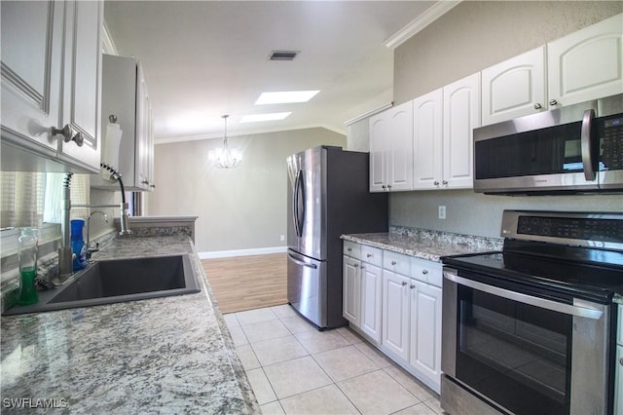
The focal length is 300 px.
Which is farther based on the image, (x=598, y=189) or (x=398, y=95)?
(x=398, y=95)

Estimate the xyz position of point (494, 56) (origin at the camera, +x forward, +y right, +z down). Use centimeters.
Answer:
(219, 133, -110)

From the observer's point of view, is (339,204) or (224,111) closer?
(339,204)

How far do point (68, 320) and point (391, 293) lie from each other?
6.34 ft

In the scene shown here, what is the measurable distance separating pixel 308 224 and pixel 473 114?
1.75 m

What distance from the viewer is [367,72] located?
151 inches

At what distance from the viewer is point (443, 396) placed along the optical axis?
5.81 feet

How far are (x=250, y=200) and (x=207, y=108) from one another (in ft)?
9.28

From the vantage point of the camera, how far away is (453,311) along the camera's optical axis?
1.70 meters

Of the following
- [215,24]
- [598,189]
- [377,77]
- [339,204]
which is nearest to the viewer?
[598,189]

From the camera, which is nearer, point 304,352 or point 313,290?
point 304,352

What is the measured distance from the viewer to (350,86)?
4.33m

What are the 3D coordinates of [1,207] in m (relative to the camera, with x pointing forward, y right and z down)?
(0.99, -1.03, 0.00)

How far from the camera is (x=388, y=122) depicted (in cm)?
268

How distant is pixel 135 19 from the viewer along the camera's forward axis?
2.15m

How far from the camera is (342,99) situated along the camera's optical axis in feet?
16.6

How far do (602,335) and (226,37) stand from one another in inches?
116

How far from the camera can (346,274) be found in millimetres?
2889

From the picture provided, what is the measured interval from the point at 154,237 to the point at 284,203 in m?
4.40

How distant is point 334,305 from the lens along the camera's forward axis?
2.94 m

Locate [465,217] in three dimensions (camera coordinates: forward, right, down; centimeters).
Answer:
(229, 118, 8)

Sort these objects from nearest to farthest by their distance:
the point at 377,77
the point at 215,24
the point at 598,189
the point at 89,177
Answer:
the point at 598,189 < the point at 89,177 < the point at 215,24 < the point at 377,77

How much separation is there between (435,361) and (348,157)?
6.08 feet
